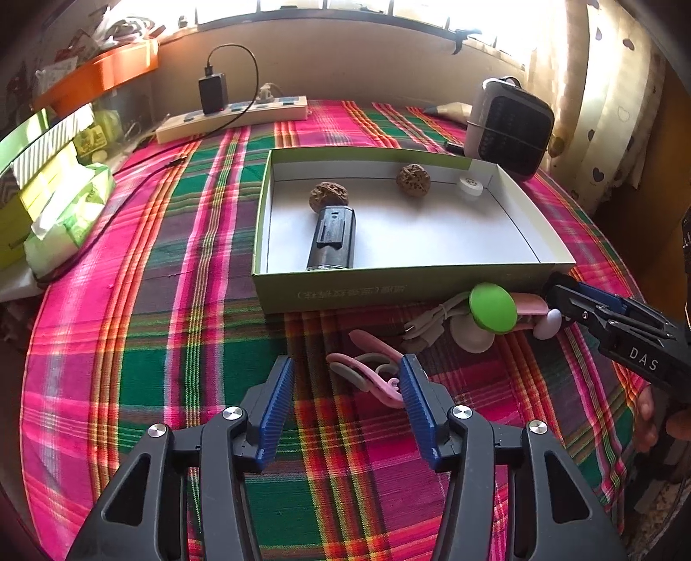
farther from camera (the spot at (258, 119) vs the spot at (503, 91)):
spot at (258, 119)
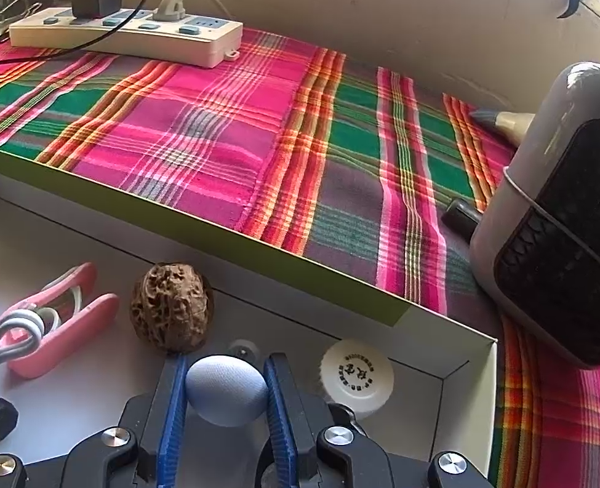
farther from camera (the spot at (335, 484) vs the spot at (391, 220)):
spot at (391, 220)
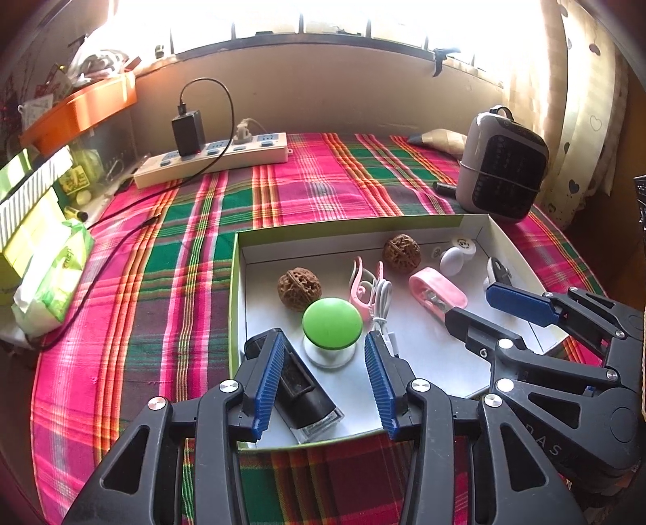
farther from camera (the spot at (340, 205) vs the spot at (221, 399)):
spot at (340, 205)
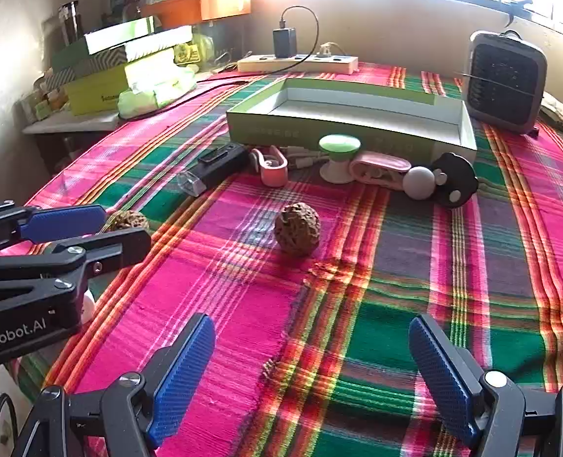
farther from camera (the spot at (223, 334) vs the spot at (76, 279)):
spot at (223, 334)
